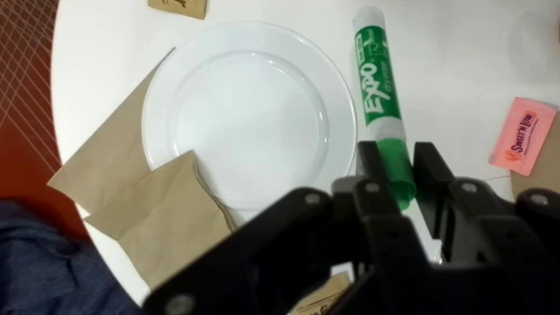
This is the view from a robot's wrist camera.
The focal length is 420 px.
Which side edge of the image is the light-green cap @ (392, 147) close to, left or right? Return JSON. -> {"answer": "right"}
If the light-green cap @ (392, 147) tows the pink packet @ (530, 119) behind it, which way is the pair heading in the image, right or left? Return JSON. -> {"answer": "left"}
